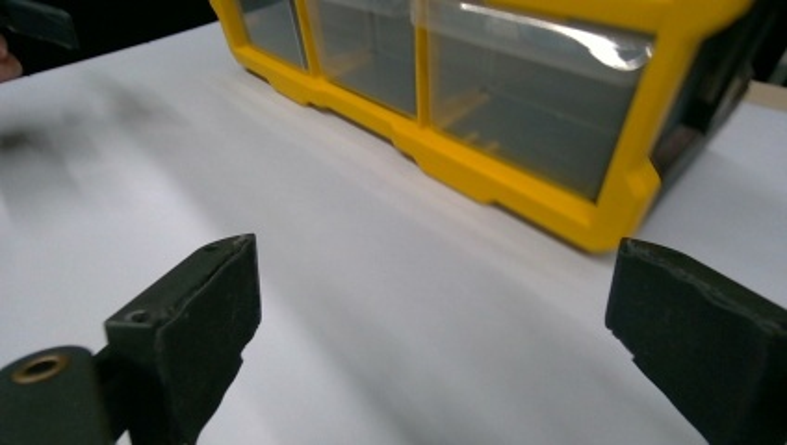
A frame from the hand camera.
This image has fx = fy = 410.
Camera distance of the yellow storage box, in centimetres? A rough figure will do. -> 18 cm
